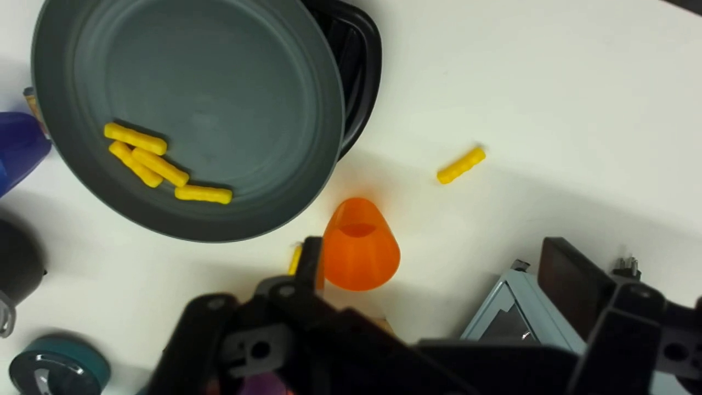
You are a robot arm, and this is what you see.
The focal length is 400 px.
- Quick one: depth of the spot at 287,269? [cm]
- Looks like 48 cm.
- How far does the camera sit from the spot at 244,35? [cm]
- It's roughly 34 cm from the lens.
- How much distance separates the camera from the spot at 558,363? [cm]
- Estimated at 9 cm.
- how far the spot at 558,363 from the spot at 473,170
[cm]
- approx 35 cm
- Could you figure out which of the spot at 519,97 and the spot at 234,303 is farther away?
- That would be the spot at 519,97.
